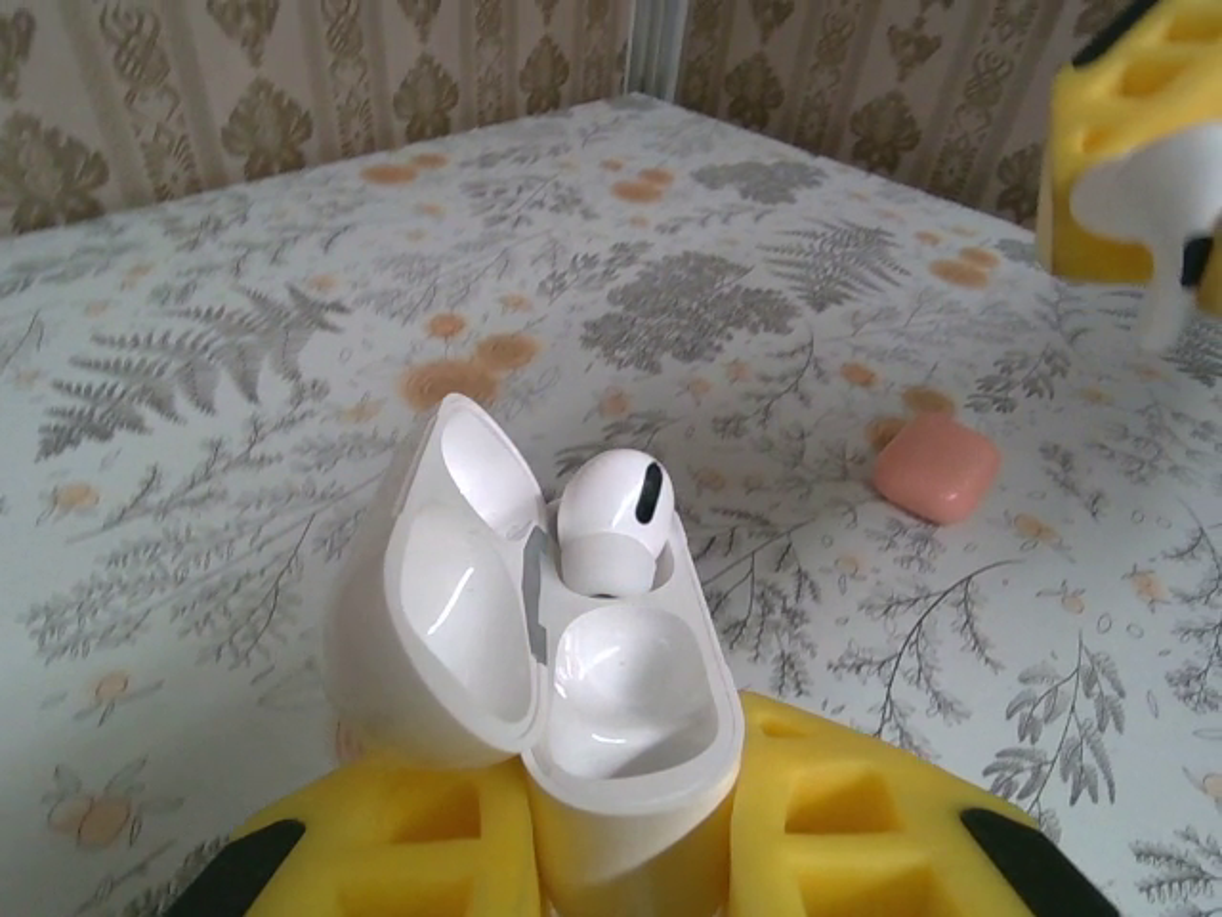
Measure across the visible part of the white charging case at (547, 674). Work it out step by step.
Physical size ≈ 3.9 cm
Endpoints: (348, 563), (735, 779)
Apparent size = sqrt((735 - 348)^2 + (779 - 563)^2) = 443 px
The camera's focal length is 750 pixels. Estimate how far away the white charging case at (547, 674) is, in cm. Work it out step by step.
Distance = focal length * physical size / apparent size = 750 * 3.9 / 443 = 6.6 cm
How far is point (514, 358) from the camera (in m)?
0.377
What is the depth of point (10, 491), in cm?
27.5
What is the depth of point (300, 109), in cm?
52.3
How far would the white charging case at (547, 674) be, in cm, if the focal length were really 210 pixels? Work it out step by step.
Distance = focal length * physical size / apparent size = 210 * 3.9 / 443 = 1.8 cm
